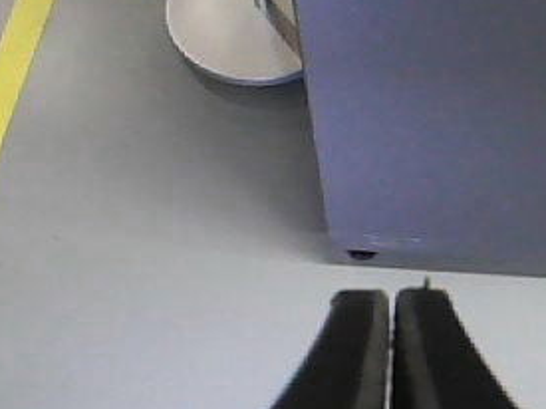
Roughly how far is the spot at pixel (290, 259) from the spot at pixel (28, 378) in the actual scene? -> 31.8 cm
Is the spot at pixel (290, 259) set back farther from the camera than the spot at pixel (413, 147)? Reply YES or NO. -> YES
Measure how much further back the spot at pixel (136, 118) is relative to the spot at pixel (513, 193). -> 35.2 cm
